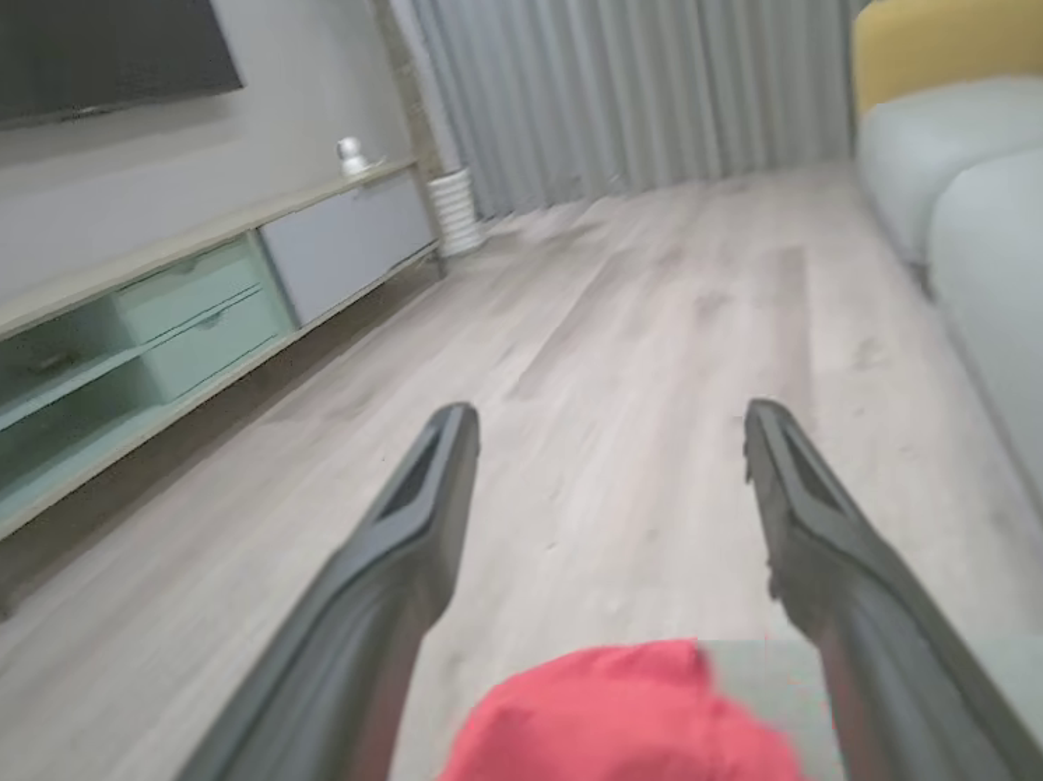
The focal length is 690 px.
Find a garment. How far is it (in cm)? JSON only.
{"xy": [604, 748], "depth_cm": 26.8}
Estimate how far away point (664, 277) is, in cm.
223.2
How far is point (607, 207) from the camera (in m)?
3.42
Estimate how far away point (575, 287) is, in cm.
235.6
